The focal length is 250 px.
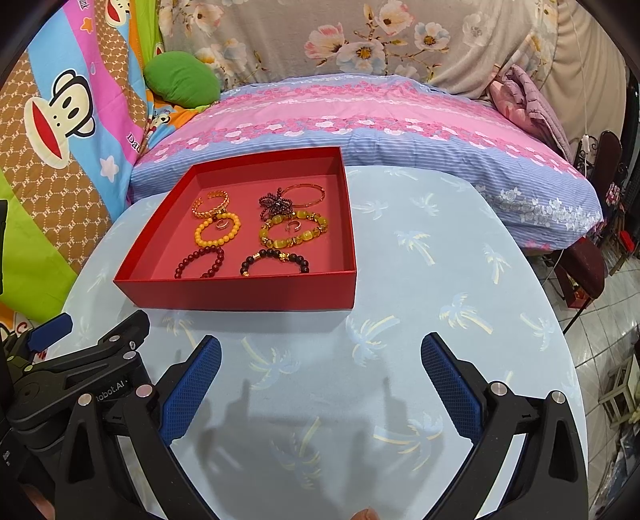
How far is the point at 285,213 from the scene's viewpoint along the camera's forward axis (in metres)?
0.290

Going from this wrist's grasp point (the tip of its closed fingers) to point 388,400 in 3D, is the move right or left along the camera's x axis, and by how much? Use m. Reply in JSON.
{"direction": "right", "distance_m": 0.048}

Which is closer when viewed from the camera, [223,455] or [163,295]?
[223,455]

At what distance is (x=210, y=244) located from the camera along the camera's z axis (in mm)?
272

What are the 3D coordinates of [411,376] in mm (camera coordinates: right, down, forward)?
(69, 82, 168)

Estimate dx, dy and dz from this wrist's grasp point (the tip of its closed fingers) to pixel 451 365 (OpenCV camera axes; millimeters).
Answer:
(46, -2, -53)

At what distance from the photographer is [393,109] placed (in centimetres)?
54.2

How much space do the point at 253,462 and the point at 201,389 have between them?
4.18 inches

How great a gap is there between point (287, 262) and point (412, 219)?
0.518 ft

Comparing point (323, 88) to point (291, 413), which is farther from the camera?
point (323, 88)

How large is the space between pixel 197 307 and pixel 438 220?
28.9 cm

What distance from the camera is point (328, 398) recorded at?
0.163 metres

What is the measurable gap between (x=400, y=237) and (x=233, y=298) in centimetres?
18.3

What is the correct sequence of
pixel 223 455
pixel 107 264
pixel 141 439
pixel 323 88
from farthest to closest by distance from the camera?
pixel 323 88 → pixel 107 264 → pixel 223 455 → pixel 141 439

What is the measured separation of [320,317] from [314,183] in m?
0.219

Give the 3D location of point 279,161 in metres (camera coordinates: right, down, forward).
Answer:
(-0.063, -0.162, 0.343)

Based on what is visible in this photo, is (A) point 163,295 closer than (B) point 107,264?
Yes

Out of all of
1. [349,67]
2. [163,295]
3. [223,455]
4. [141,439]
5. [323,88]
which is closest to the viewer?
[141,439]

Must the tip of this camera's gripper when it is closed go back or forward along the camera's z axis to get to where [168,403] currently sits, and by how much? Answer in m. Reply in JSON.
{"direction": "back", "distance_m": 0.074}

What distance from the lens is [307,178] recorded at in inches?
14.05

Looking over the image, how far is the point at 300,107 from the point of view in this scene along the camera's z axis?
0.561 m

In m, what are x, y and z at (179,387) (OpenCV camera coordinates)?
(-0.046, 0.038, 0.063)

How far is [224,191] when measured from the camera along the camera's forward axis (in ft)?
1.170

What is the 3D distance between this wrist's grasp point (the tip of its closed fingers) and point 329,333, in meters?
0.071

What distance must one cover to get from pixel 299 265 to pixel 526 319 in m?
0.244

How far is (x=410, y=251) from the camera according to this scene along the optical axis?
0.249 metres

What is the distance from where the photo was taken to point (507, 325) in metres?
0.183
